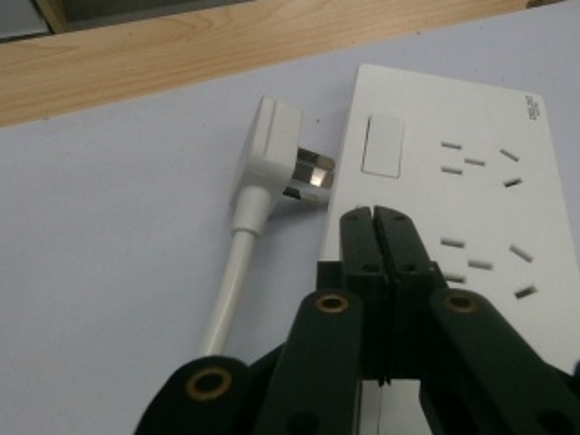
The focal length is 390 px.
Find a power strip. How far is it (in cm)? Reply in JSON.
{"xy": [448, 158], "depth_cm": 15.0}
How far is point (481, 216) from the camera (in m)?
0.137
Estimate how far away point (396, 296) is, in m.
0.076
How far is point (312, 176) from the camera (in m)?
0.149
